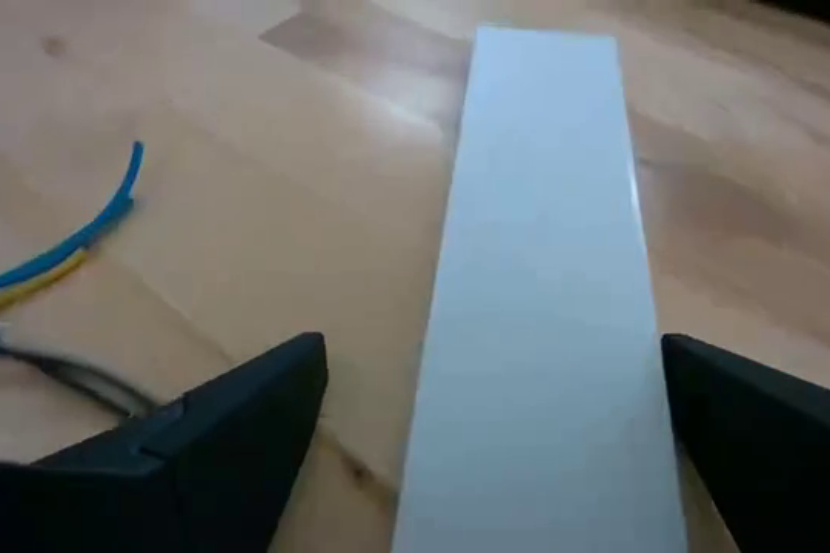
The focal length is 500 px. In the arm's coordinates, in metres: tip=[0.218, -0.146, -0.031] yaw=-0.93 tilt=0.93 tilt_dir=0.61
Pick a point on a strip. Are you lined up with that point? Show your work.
Strip: at (543, 292)
Where the gripper would land if lowered straight down: (511, 361)
Error right in the picture ≈ 0.006 m
Error up in the picture ≈ 0.011 m
Picture right, in the arm's axes = (cos(yaw), sin(yaw)) = (cos(-0.93), sin(-0.93)) = (0.598, -0.802)
Picture up, in the arm's axes = (-sin(yaw), cos(yaw)) = (0.802, 0.598)
Move = error right × picture right + error up × picture up = 0.006 × (0.598, -0.802) + 0.011 × (0.802, 0.598) = (0.012, 0.002) m
New position = tip + move = (0.218, -0.146) + (0.012, 0.002) = (0.230, -0.144) m
Length of the move = √(0.012² + 0.002²) = 0.012 m
Lined up (within 0.02 m)? 0.012 < 0.02, so yes
